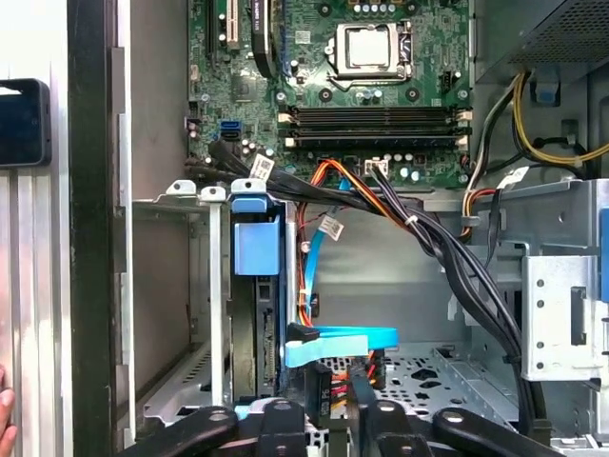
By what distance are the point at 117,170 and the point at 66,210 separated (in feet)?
0.72

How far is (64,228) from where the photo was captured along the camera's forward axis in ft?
1.15

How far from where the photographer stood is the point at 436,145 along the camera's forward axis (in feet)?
1.04

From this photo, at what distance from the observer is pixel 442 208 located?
331 mm

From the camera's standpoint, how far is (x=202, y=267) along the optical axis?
343mm

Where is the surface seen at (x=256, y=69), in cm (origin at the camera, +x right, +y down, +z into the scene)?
(-4.2, -14.2, 32.6)

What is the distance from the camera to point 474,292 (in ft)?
0.73

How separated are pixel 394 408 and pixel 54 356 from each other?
364 millimetres

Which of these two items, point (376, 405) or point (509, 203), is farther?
point (509, 203)

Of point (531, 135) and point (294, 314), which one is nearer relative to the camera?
point (294, 314)

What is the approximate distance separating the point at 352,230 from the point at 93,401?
0.24 meters

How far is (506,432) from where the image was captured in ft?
0.33

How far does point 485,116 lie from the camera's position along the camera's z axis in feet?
1.08

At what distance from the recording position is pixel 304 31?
32.6 centimetres

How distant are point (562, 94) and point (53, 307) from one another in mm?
505

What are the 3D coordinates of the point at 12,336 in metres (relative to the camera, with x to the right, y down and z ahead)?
(-0.277, 0.098, 0.353)

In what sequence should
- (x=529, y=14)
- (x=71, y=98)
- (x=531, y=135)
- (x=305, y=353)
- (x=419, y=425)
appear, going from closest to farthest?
(x=419, y=425) < (x=305, y=353) < (x=71, y=98) < (x=529, y=14) < (x=531, y=135)

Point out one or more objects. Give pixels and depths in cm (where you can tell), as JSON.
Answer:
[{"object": "blue flat cable", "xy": [333, 341]}, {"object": "disk", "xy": [259, 333], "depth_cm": 19.4}]
